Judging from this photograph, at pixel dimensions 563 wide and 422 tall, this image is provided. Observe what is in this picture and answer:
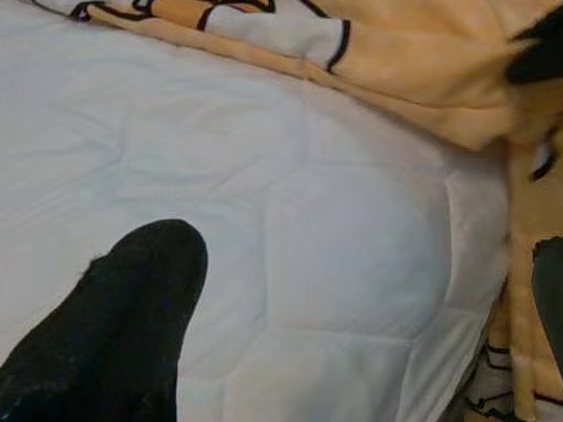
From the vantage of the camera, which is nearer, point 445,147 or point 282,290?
point 282,290

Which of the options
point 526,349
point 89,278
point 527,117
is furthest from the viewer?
point 526,349

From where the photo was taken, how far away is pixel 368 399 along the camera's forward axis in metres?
0.287

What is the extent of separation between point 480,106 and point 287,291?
17.1 cm

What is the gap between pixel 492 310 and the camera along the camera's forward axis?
0.393m

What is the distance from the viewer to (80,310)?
71 millimetres

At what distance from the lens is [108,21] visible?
0.432 metres

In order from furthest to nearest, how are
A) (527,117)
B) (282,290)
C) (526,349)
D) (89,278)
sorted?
(526,349) > (527,117) > (282,290) > (89,278)

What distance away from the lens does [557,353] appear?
0.087 m

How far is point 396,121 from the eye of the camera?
1.154 ft

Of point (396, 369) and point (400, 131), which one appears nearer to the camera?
point (396, 369)

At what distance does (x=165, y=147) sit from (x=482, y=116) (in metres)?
0.208

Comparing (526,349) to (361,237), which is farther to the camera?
(526,349)

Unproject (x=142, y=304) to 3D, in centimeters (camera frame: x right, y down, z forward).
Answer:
(-1.9, 1.3, 7.5)

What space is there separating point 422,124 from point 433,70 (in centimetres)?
3.7

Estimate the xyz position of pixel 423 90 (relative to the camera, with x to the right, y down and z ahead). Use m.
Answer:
(0.092, -0.077, 0.327)

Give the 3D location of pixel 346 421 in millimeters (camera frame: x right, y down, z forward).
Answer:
(36, 113, 278)

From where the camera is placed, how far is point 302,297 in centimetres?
28.6

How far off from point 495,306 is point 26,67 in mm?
410

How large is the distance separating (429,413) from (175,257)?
286 millimetres

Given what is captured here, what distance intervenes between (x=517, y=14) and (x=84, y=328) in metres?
0.369

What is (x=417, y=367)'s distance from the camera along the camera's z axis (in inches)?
12.37

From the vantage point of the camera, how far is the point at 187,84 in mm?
387
